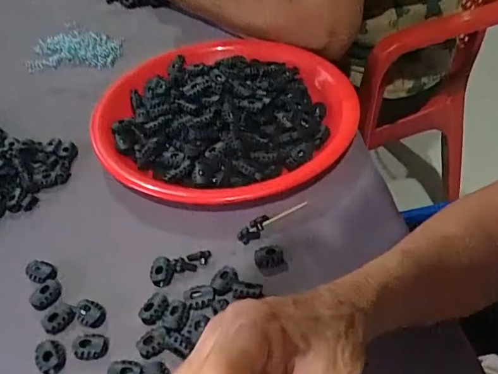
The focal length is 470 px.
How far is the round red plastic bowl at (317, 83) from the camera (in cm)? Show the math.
Edges: (89, 123), (359, 123)
Real size ≈ 27.1 cm
Size in the image = 359 − 89 = 270 px
Distance from the camera = focal length × real size ÷ size in the image = 470 × 27.1 ÷ 270 = 47.2 cm
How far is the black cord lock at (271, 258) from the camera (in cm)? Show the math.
Edges: (254, 257), (284, 257)
Real size ≈ 2.3 cm
Size in the image = 284 − 254 = 30 px
Distance from the camera = focal length × real size ÷ size in the image = 470 × 2.3 ÷ 30 = 36.0 cm
